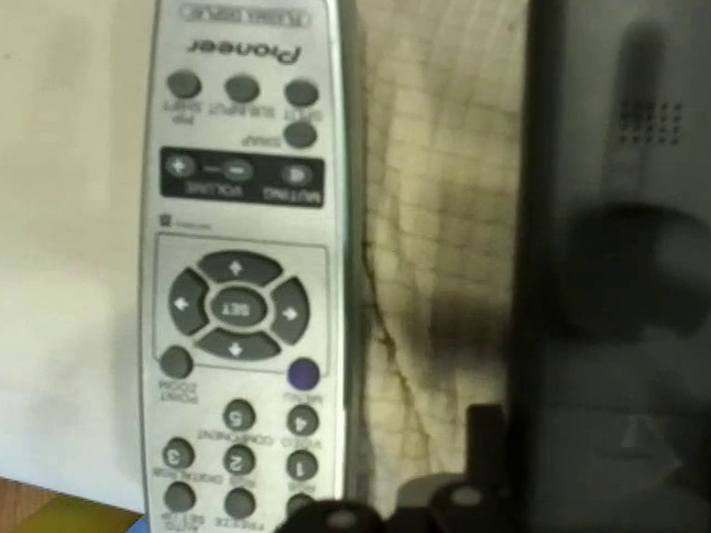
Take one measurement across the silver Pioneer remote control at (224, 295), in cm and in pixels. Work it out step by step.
Actual size ≈ 4.8 cm
Opposite edges: (141, 295), (359, 295)
Apparent size = 359 − 141 = 218 px
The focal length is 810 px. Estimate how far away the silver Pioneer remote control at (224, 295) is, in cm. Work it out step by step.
Depth = focal length × actual size / apparent size = 810 × 4.8 / 218 = 17.8 cm
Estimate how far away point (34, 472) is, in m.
0.241
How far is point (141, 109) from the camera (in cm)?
19.2
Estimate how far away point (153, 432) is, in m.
0.187
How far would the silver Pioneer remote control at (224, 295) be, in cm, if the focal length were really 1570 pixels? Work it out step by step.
Depth = focal length × actual size / apparent size = 1570 × 4.8 / 218 = 34.6 cm
